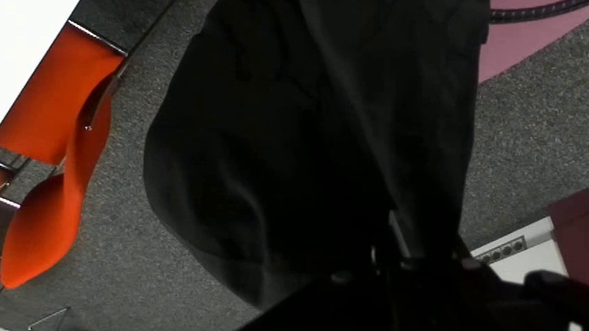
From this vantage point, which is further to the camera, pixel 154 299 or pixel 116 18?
pixel 154 299

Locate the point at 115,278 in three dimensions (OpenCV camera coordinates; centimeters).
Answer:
(-89.7, 57.1, 244.2)

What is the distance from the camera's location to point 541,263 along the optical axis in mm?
1696

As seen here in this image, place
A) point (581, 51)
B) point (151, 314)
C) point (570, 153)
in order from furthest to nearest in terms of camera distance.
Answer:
point (151, 314) > point (570, 153) > point (581, 51)

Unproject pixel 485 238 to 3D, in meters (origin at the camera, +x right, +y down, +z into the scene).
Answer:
(0.808, 0.308, 1.962)

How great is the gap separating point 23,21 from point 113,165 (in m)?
1.315

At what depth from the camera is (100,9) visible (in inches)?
55.42

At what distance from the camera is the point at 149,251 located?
7.361 feet

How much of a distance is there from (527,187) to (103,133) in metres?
1.463

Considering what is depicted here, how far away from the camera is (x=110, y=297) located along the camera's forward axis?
2.586 meters

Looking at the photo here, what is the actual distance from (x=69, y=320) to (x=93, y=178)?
1.345 metres

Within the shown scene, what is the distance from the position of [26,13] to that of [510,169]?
154.9 cm

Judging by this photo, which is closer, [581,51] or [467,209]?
[581,51]

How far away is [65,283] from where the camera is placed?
2534mm

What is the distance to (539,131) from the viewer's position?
1550 millimetres

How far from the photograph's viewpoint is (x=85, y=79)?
3.366 ft

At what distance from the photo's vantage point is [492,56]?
2.859 ft
